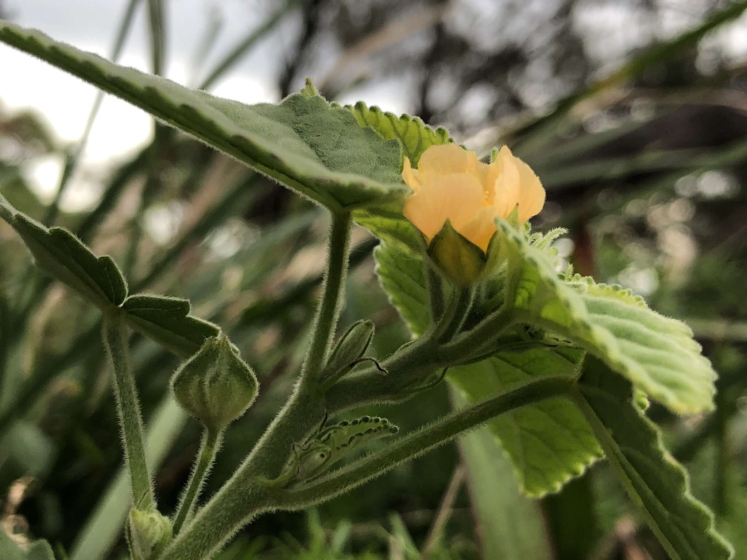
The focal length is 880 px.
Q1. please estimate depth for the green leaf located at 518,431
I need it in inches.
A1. 3.7

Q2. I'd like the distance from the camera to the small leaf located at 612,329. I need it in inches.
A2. 2.5

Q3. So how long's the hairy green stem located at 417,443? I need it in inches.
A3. 1.0

